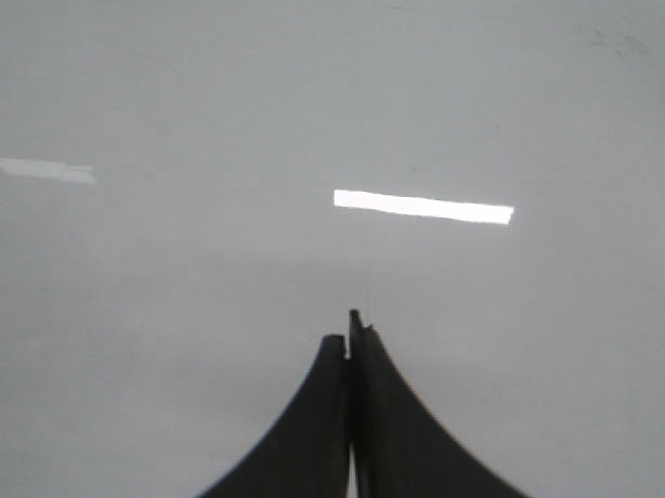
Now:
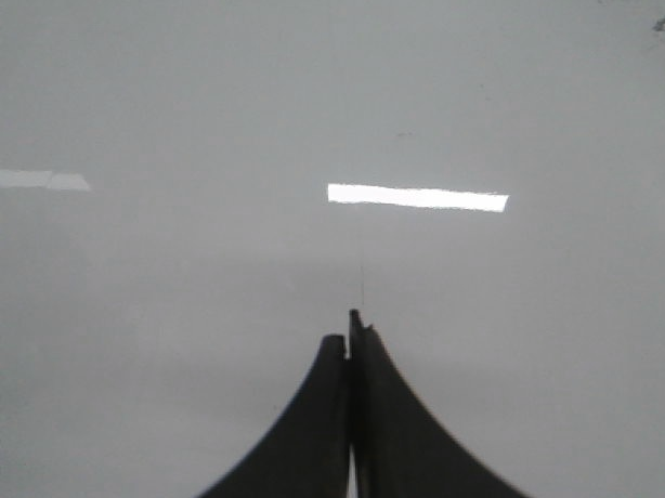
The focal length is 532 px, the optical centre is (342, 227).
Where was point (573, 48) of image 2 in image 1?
[587, 93]
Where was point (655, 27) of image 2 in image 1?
out of view
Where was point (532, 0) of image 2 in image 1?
[549, 44]
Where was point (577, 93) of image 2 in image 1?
[589, 138]
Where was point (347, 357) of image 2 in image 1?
on the gripper
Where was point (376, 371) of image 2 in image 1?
on the gripper
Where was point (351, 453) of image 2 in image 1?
on the gripper
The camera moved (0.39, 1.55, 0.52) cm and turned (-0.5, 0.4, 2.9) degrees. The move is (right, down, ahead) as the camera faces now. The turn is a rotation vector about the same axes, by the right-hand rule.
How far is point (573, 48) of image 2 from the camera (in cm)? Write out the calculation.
In image 1: (587, 93)
Lens distortion: small
With the camera's turn undone = (587, 93) rotated by (0.5, -0.4, -2.9) degrees = (576, 76)
Shift in y = 76 - 48 = 28 px
Pixels from centre = 76 - 227 = -151 px
Depth = (focal length * move down - pixels from centre * move ahead) / shift = (532 * 1.55 - (-151) * 0.52) / 28 = (824.6 - (-78.52)) / 28 = 903.12 / 28 = 32.3 cm
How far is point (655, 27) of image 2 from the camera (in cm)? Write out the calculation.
In image 1: out of view, so can't triangulate
Depth ~ 31.3 cm
